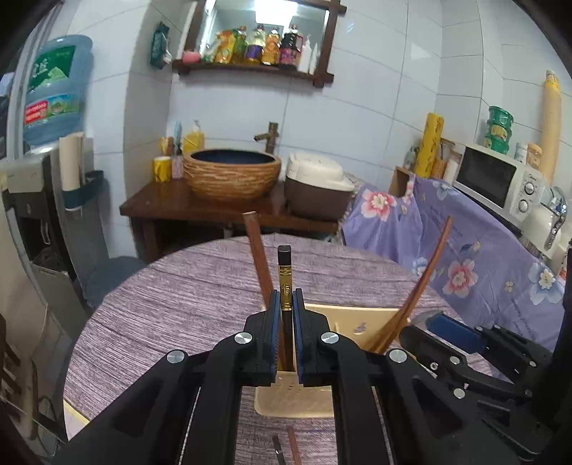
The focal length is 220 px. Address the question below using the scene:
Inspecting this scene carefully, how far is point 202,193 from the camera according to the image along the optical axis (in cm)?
70.8

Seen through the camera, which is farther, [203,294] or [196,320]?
[203,294]

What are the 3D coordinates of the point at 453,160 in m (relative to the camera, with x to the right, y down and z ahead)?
(0.830, -0.398, 0.807)

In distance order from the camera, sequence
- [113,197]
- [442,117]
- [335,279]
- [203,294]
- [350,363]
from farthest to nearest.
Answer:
[442,117] → [113,197] → [335,279] → [203,294] → [350,363]

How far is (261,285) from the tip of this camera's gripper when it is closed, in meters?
0.04

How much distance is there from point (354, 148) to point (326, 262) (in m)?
0.82

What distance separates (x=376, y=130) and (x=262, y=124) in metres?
0.61

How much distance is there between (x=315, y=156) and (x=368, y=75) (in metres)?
0.66

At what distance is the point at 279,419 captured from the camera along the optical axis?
0.677 ft

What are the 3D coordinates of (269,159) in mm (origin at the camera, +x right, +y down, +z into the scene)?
(-72, -344, 889)

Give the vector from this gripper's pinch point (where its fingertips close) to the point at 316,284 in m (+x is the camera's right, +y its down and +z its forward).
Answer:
(0.063, 0.057, 0.314)

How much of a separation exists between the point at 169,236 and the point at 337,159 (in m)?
0.91

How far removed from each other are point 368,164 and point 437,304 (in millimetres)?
918

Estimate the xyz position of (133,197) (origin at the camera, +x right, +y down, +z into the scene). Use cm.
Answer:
(-58.1, -16.0, 67.3)

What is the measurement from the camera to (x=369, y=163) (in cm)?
112.0

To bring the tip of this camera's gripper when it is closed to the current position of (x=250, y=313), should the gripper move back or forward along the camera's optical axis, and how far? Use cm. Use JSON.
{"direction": "forward", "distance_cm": 22.3}

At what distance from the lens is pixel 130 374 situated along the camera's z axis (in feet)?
0.66

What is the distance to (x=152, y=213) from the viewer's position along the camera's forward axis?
2.099 feet

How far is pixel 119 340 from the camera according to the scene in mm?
240

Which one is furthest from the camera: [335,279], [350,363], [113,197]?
[113,197]

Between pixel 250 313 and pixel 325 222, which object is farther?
pixel 325 222

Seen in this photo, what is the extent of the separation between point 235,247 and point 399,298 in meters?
0.40

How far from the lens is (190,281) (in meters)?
0.39

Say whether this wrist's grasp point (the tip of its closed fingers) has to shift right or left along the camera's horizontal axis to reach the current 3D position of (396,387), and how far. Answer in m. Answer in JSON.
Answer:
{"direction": "right", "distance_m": 0.035}

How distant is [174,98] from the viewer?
2.663 feet

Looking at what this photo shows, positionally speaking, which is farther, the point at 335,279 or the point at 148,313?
the point at 335,279

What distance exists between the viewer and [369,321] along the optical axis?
0.657 ft
